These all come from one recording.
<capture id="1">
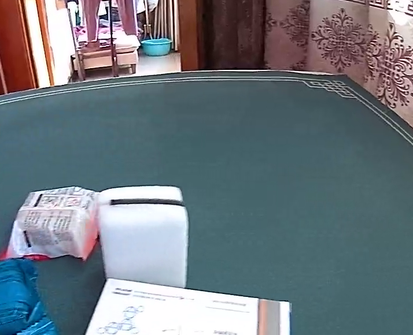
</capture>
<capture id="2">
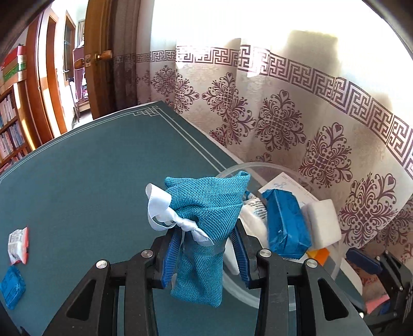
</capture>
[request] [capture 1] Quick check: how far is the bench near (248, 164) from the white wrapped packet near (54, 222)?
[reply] 18 cm
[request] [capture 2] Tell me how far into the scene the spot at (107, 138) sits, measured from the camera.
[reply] 32 cm
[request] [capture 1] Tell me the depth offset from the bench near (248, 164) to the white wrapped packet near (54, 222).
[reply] -12 cm
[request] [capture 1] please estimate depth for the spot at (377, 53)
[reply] 58 cm
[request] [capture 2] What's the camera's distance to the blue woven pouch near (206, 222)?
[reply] 9 cm
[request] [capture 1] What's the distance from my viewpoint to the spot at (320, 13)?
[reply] 71 cm
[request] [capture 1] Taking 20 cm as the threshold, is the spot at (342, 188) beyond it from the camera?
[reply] Yes
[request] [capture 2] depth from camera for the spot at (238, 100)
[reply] 25 cm
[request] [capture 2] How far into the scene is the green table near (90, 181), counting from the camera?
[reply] 23 cm
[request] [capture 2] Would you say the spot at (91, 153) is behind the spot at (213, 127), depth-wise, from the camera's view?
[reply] No
